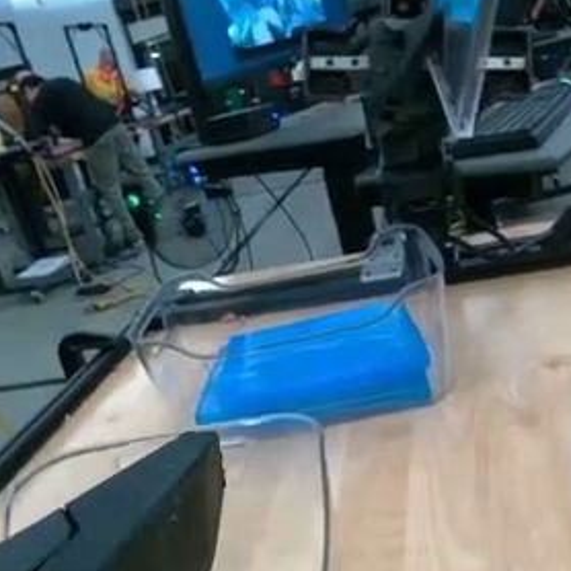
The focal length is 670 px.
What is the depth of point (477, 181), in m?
1.075
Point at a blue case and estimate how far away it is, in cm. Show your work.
Position in the image: (333, 368)
Edge pixels: (205, 389), (427, 349)
Size in pixels = √((427 - 205)² + (389 - 349)²) = 226 px
Physical size ≈ 21.3 cm
Depth = focal length × physical size / size in pixels = 670 × 21.3 / 226 = 63.1 cm
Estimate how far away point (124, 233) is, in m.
4.781
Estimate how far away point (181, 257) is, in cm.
379.5
